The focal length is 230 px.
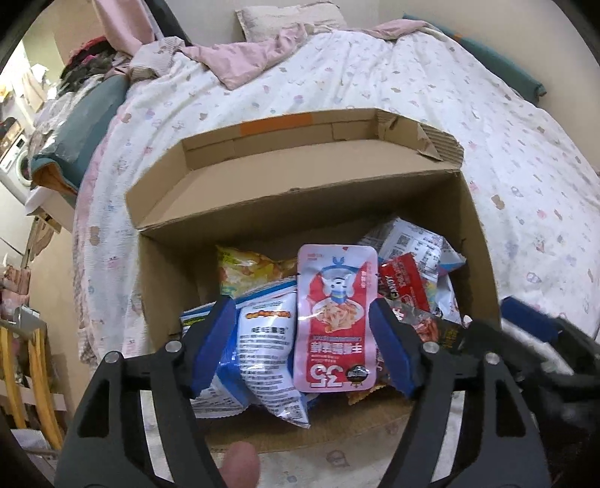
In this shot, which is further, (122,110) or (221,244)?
(122,110)

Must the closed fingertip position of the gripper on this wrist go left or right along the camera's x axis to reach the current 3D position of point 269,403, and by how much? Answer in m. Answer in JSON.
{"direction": "left", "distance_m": 0.020}

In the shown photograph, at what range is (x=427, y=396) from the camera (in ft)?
0.15

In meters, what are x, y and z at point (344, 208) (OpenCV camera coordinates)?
(0.040, -0.030, 0.212)

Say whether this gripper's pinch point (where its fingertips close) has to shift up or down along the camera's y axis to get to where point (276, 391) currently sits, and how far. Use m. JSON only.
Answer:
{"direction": "down", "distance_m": 0.061}

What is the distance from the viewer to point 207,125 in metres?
0.38

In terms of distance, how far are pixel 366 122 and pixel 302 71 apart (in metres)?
0.35

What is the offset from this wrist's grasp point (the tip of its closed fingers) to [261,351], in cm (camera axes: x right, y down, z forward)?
(-2.5, 3.5, 0.2)

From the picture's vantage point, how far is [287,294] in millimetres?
166

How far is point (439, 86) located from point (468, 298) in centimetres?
59.9

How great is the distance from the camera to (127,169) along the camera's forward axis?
289mm

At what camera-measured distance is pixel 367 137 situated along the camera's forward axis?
0.31 metres

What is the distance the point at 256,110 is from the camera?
419 millimetres

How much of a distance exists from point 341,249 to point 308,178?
5.9 centimetres

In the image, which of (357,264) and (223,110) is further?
(223,110)

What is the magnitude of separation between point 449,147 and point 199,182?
0.846 ft

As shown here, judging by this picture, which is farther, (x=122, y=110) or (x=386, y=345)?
(x=122, y=110)

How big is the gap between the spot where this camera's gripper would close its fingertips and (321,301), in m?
0.04

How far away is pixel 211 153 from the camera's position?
28.7 centimetres

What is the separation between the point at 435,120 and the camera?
0.36 m

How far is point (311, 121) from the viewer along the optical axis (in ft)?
0.96

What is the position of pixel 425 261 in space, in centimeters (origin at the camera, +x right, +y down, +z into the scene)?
(9.8, 1.6, 16.3)

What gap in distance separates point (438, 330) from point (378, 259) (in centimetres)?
7.9

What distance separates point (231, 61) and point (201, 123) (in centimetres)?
33.9

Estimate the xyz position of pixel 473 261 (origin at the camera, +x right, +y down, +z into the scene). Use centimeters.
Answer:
(16.1, 1.9, 17.3)

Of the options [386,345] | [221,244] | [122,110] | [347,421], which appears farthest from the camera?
[122,110]

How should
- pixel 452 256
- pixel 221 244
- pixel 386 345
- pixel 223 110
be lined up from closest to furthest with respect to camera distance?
pixel 386 345 → pixel 452 256 → pixel 221 244 → pixel 223 110
